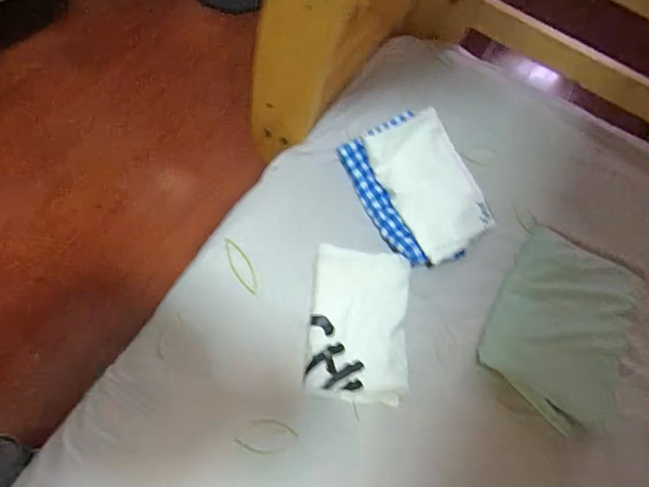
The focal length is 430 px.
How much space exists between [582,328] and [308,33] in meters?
0.543

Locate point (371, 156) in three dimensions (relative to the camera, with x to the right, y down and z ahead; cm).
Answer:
(7.4, -13.7, 66.9)

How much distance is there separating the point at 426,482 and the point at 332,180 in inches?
17.03

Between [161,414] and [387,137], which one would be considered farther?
[387,137]

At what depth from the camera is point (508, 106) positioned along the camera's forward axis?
2.593 ft

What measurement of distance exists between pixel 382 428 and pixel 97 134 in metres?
0.790

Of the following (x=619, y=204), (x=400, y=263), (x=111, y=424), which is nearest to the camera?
(x=111, y=424)

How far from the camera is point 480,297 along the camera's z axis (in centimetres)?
62.0

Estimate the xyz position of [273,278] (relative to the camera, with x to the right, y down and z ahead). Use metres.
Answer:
(-0.072, 0.049, 0.594)

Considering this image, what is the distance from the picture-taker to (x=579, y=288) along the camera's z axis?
2.063 feet

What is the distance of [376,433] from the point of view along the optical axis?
53.9 centimetres

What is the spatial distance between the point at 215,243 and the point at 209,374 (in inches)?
7.08

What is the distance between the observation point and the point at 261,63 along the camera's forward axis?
575 mm

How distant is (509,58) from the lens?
89.9 centimetres

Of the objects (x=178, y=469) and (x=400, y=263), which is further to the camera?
(x=400, y=263)

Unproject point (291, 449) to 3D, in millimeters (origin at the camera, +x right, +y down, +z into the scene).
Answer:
(-40, 251, 520)

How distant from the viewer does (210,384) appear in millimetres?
531

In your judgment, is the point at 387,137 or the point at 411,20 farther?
the point at 411,20

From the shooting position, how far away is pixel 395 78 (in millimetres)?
740

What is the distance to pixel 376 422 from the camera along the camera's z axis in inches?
21.37

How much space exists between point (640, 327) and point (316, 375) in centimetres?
47.2

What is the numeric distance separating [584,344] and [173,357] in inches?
21.65

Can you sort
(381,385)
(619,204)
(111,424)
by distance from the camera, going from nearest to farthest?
(111,424) → (381,385) → (619,204)
